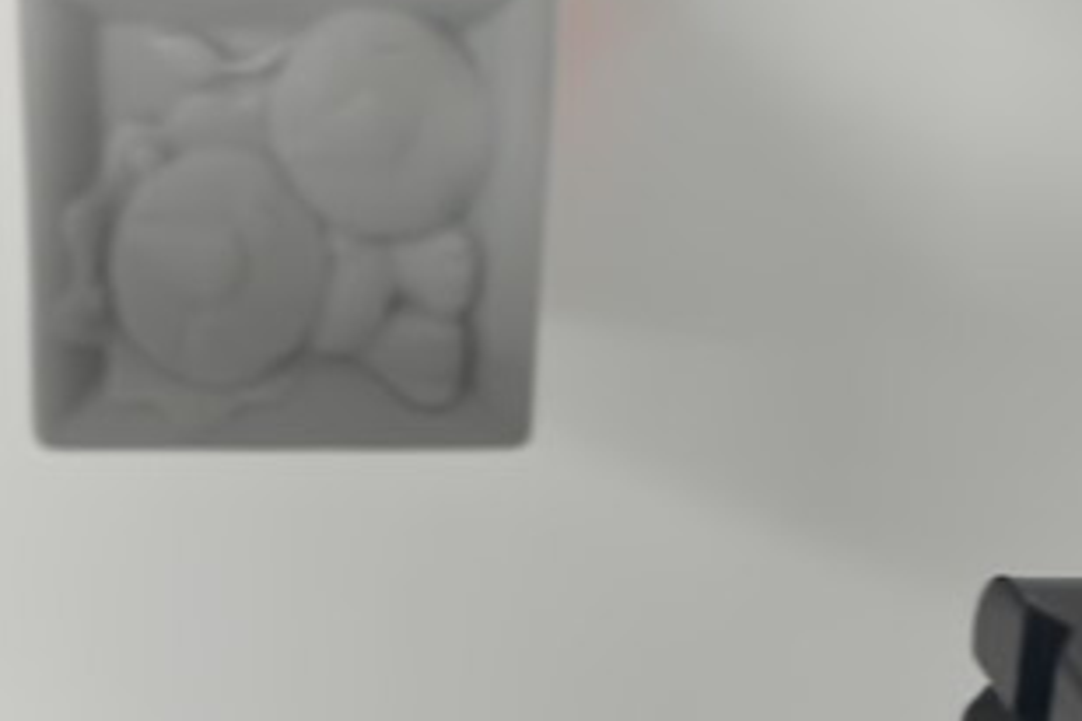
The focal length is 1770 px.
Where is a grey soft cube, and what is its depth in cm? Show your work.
Pixel: (288, 54)
Edges: (29, 145), (544, 145)
Span in the image = 544 - 29 = 515 px
True span: about 5.2 cm
Distance from the camera = focal length * true span / span in the image = 1770 * 5.2 / 515 = 17.9 cm
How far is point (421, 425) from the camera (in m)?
0.186
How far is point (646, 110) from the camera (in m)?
0.285
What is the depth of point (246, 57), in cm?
17.9
